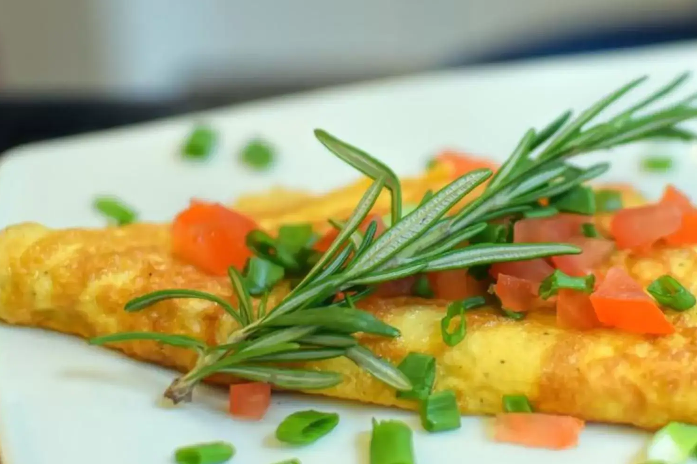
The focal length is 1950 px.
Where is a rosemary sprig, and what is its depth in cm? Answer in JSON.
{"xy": [406, 248], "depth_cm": 42.8}
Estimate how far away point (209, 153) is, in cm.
53.4
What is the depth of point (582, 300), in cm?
43.3
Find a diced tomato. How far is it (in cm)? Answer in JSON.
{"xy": [537, 429], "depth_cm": 41.5}
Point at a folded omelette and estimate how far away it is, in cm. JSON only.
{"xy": [528, 350], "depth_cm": 42.5}
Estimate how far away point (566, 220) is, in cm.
45.8
